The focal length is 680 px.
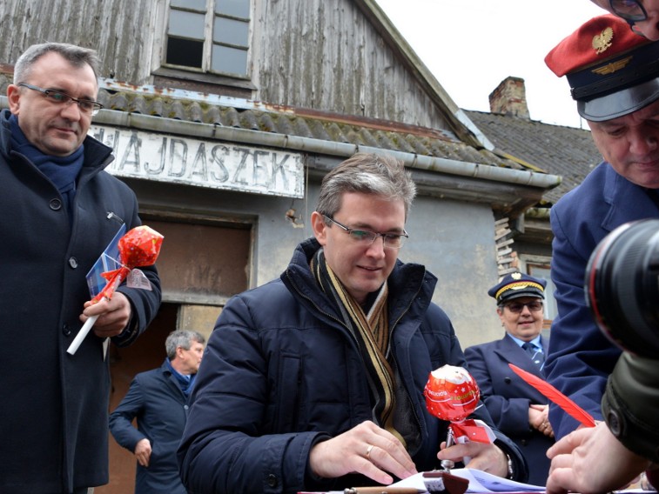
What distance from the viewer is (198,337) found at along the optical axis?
19.6 feet

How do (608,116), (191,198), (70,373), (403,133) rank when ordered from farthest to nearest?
(403,133), (191,198), (70,373), (608,116)

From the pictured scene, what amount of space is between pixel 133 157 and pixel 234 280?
1.53 m

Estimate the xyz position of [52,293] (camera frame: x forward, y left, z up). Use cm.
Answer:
(238, 97, -16)

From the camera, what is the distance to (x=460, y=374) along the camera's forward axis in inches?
75.9

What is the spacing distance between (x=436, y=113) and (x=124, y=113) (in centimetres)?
392

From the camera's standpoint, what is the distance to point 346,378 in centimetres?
221

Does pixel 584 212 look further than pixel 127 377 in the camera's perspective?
No

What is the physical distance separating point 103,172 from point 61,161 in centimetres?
26

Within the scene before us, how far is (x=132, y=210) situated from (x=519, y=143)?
10992 mm

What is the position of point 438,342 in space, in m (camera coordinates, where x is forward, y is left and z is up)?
(2.49, -0.40, -0.35)

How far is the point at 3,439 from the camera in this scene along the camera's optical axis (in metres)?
2.17

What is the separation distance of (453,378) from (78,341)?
129 cm

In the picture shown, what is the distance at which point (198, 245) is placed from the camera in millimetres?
6644

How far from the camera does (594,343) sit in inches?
79.5

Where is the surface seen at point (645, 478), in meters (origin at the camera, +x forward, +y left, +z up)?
(1.46, -0.68, -0.50)

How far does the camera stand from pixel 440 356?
2.48 meters

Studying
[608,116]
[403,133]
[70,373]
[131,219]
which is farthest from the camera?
[403,133]

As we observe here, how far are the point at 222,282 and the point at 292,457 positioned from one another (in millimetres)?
4881

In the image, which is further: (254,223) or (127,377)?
(127,377)

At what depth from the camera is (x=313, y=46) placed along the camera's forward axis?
8180 millimetres

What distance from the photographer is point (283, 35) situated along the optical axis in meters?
8.15

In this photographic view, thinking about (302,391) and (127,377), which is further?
(127,377)
